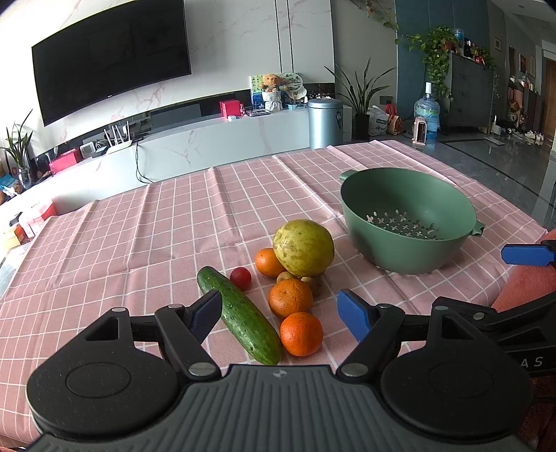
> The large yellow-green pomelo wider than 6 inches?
no
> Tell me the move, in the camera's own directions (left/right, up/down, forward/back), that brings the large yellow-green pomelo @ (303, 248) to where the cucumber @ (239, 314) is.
left by 2.5 inches, then down by 2.5 inches, then back by 0.6 inches
